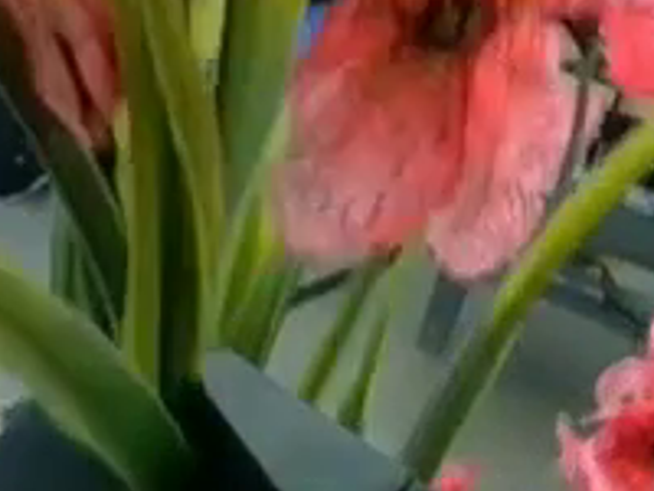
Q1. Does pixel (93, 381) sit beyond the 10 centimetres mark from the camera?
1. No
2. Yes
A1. 1. No

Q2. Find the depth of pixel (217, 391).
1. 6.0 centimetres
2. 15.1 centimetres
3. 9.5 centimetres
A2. 3. 9.5 centimetres

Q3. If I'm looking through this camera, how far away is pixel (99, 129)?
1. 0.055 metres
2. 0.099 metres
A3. 2. 0.099 metres

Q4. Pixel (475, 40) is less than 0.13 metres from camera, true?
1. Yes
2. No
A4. 1. Yes

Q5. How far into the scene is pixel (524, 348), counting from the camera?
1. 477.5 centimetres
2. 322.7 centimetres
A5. 2. 322.7 centimetres

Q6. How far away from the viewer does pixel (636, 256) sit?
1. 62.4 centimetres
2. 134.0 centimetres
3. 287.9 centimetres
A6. 3. 287.9 centimetres

